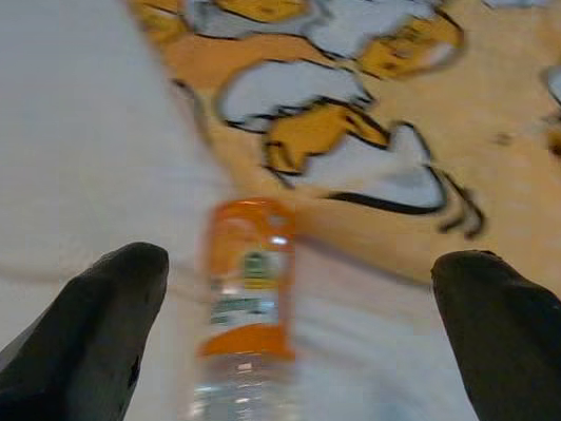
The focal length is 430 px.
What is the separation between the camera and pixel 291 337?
0.263 metres

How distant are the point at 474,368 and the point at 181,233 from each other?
0.829 feet

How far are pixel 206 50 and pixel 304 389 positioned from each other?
360mm

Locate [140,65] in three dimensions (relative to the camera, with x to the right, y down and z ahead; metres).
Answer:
(-0.148, -0.153, 0.450)

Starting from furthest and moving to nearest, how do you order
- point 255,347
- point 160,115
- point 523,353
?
point 160,115 → point 255,347 → point 523,353

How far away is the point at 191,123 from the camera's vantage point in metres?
0.388

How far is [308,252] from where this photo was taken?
0.969 ft

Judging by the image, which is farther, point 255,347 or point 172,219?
point 172,219

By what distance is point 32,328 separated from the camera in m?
0.064

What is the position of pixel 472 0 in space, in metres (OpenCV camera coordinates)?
(0.220, -0.240, 0.498)

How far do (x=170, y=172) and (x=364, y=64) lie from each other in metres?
0.224

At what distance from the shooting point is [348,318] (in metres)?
0.270

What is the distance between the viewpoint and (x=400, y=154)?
1.089 feet

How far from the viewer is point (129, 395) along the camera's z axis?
0.083 metres

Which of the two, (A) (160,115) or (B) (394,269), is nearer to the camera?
(B) (394,269)

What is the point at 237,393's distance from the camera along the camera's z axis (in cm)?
22.9

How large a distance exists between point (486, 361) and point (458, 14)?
1.621ft

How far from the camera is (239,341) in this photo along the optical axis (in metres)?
0.221

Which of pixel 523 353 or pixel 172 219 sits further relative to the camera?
pixel 172 219

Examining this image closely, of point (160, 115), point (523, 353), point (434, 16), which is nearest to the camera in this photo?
point (523, 353)

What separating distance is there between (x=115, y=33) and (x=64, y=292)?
50.2 cm

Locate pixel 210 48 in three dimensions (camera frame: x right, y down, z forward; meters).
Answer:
(-0.075, -0.174, 0.459)

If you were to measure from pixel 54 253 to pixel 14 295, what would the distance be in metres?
0.038
